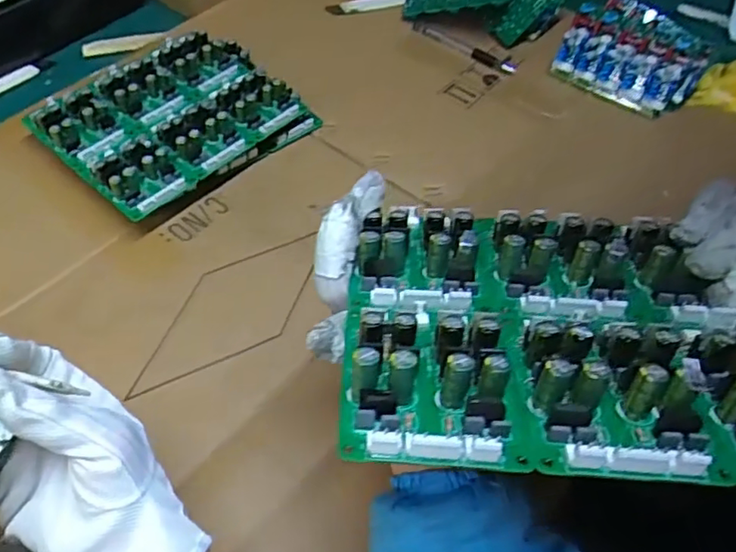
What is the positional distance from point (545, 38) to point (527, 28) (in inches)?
1.25

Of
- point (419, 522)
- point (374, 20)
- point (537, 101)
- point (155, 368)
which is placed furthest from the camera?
point (374, 20)

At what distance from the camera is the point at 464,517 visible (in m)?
0.318

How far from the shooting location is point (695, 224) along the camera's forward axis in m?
0.299

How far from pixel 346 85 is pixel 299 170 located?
5.82 inches

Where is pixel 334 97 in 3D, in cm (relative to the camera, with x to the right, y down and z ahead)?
(-3.7, -19.2, 65.9)

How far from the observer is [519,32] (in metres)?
0.710

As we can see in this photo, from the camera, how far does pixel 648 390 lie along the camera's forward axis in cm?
21.9

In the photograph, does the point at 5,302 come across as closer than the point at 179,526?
No

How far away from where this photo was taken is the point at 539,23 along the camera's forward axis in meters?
0.713

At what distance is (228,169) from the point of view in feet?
1.863

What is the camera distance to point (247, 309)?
0.476 m

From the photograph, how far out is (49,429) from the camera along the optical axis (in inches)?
10.16

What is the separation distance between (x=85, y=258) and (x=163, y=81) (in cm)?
19.4

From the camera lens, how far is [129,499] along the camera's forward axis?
275 millimetres

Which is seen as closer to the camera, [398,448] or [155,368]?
[398,448]

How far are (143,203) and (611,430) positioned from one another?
411 millimetres

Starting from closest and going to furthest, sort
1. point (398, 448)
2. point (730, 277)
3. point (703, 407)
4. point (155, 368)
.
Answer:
point (398, 448), point (703, 407), point (730, 277), point (155, 368)

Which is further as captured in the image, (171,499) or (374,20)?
(374,20)

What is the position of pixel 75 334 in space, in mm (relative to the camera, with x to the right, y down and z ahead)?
(-231, 46, 455)

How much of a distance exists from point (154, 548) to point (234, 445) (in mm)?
132

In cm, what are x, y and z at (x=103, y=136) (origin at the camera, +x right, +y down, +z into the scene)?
(-24.3, -12.7, 54.2)

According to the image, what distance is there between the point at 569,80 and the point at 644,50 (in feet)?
0.246
